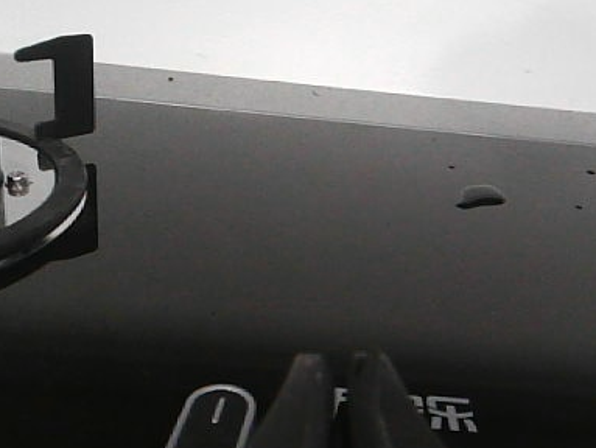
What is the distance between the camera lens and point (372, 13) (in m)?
0.543

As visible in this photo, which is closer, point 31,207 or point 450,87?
point 31,207

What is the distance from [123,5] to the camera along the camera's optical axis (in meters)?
0.549

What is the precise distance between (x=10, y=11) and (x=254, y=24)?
17.2cm

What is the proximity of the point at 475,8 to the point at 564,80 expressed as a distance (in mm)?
88

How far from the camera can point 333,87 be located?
1.868 ft

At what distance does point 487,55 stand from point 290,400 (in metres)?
0.501

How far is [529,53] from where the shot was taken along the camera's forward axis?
1.804ft

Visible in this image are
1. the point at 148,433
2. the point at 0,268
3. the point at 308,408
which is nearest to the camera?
the point at 308,408

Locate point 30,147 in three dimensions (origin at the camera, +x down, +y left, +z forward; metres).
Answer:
(-0.039, 0.135, 0.399)

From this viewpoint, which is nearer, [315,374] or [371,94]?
[315,374]

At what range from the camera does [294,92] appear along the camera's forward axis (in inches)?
21.58

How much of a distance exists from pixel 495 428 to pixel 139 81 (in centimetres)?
38.0

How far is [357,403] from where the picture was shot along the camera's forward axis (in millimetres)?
92

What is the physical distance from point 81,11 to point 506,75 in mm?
311

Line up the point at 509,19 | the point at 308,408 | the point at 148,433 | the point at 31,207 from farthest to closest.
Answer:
the point at 509,19 > the point at 31,207 > the point at 148,433 > the point at 308,408

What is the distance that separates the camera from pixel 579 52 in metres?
0.548

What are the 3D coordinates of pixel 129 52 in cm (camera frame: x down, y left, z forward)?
(-12.6, 12.2, 56.4)

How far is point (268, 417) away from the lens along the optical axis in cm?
9.1

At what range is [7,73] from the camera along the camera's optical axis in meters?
0.525

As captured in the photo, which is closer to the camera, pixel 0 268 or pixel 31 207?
pixel 0 268

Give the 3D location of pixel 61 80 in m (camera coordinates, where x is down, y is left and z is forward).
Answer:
(-0.071, 0.115, 0.381)

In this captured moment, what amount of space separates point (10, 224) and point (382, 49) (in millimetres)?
318
